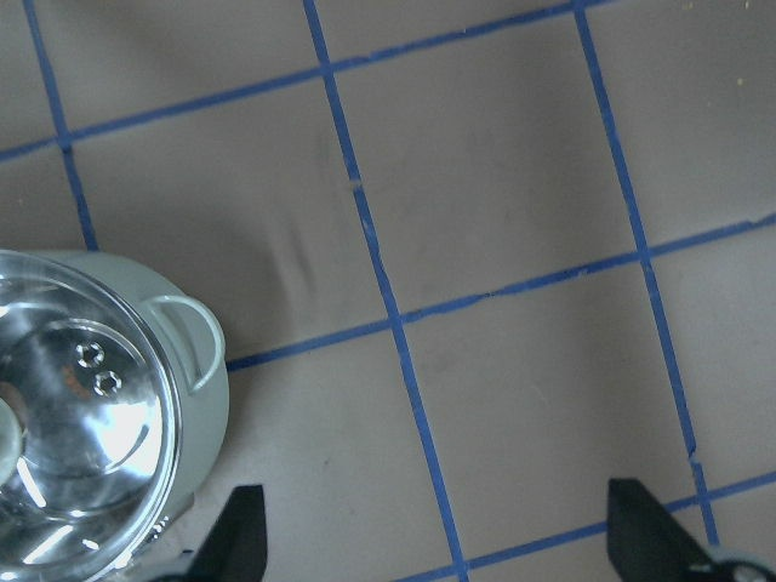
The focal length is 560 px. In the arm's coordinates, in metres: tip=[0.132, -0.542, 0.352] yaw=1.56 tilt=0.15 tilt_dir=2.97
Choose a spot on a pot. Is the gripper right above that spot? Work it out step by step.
Pot: at (114, 388)
Where the gripper would land: (396, 370)
Offset right in the image ≈ -0.234 m
Offset up in the image ≈ -0.006 m
Image right, in the arm's axes = (cos(yaw), sin(yaw)) = (cos(1.56), sin(1.56)) = (0.011, 1.000)
Image up, in the arm's axes = (-sin(yaw), cos(yaw)) = (-1.000, 0.011)
Move = offset right × image right + offset up × image up = -0.234 × (0.011, 1.000) + (-0.006) × (-1.000, 0.011) = (0.003, -0.234) m
Goal = tip + move = (0.132, -0.542) + (0.003, -0.234) = (0.135, -0.776) m
Length of the move = √(0.003² + (-0.234)²) = 0.234 m
Lined up (within 0.02 m)? 0.234 ≥ 0.02, so no
